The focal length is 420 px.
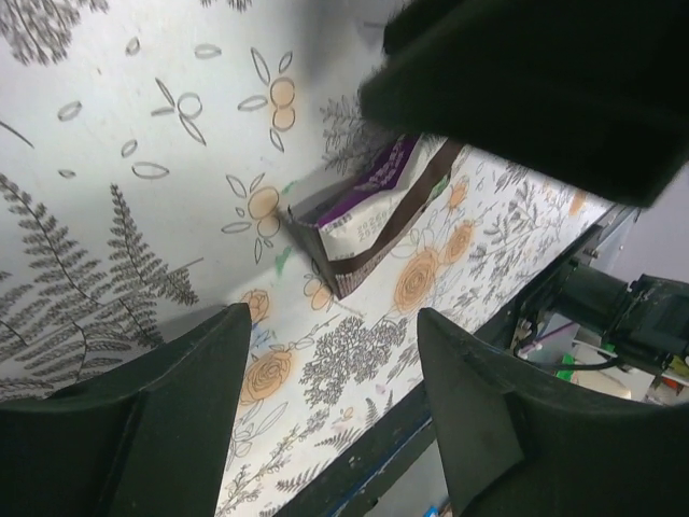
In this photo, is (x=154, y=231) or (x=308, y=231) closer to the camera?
(x=154, y=231)

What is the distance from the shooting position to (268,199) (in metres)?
0.148

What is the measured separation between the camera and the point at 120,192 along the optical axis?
0.369 ft

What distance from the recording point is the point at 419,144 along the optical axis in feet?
0.518

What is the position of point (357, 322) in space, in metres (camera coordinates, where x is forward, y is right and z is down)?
(0.224, 0.012, 0.032)

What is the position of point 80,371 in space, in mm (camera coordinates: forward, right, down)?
(126, -77, 33)

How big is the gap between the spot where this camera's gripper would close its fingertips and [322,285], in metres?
0.041

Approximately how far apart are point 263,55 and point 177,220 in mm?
55

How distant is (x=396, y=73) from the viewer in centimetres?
11.0

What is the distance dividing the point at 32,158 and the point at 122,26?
0.121 ft

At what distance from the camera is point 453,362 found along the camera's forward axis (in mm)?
101

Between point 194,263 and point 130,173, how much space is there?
3.6 cm

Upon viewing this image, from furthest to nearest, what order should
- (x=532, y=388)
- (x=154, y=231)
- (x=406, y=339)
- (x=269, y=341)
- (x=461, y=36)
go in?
(x=406, y=339) → (x=269, y=341) → (x=154, y=231) → (x=461, y=36) → (x=532, y=388)

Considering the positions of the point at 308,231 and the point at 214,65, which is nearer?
the point at 214,65

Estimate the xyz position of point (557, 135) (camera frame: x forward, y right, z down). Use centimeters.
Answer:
(10.5, 5.6, -3.2)

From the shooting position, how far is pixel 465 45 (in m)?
0.099

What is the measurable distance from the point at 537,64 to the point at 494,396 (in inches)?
2.93

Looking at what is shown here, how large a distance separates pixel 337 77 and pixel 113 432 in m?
0.128

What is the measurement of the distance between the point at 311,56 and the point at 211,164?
1.88 inches

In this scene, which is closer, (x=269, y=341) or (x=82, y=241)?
(x=82, y=241)

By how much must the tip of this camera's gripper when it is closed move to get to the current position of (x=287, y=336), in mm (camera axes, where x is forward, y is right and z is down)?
(38, -20, 15)

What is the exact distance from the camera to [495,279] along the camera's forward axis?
34.1 centimetres

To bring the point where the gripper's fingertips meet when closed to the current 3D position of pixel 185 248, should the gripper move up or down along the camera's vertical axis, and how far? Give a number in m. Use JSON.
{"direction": "up", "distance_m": 0.022}

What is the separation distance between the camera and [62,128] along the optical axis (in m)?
0.097

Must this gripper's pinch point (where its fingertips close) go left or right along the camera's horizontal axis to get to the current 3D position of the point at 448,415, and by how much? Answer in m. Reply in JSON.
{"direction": "right", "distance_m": 0.030}

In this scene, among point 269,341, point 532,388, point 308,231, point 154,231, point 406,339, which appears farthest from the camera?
point 406,339

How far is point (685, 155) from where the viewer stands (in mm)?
89
